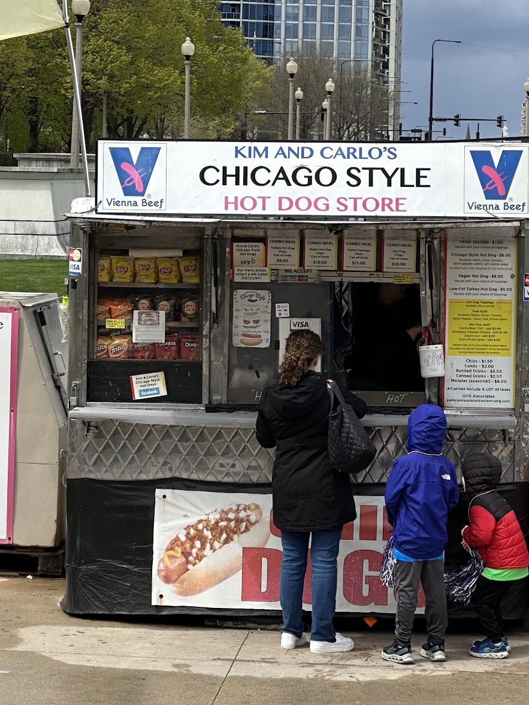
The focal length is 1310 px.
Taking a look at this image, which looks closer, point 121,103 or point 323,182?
point 323,182

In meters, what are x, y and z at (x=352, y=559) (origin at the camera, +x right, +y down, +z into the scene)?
(0.51, 1.19, 7.63)

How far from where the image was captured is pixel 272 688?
6.63 meters

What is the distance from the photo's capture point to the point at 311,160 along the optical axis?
737 centimetres

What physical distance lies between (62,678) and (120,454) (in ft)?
4.92

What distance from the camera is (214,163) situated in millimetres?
7438

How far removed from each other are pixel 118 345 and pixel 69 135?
54.6 meters

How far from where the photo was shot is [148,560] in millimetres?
7742

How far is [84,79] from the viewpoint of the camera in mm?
49736

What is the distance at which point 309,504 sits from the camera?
7.10m

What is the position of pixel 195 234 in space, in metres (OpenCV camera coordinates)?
(-0.42, -0.72, 7.99)

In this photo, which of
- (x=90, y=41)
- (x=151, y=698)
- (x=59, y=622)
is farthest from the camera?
(x=90, y=41)

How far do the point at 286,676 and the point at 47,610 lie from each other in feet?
5.82

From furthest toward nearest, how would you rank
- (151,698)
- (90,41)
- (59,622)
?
(90,41) → (59,622) → (151,698)

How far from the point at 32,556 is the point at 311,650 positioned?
2.18 metres

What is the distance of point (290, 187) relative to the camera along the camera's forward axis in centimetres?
740

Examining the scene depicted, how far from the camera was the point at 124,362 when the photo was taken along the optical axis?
806 centimetres

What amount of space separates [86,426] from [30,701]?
185 centimetres

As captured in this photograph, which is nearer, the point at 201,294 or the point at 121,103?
the point at 201,294

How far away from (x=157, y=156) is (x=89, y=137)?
55.8 meters

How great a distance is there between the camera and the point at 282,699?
6.46m

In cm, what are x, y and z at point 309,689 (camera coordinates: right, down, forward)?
(22, 167, 663)

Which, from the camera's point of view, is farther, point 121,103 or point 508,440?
point 121,103
